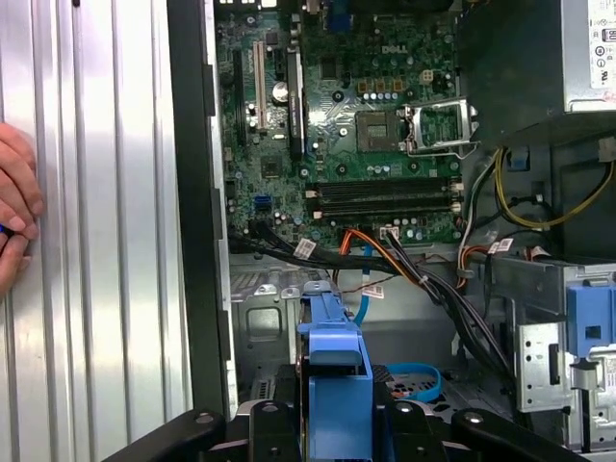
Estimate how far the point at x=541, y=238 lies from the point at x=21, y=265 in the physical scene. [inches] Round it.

Best guess: 21in.

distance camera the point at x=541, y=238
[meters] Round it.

The camera is 0.40m from the point at x=541, y=238.

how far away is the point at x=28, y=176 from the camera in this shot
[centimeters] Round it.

Maybe 38cm.

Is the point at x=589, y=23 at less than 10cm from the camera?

no

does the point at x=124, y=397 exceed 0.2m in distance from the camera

yes

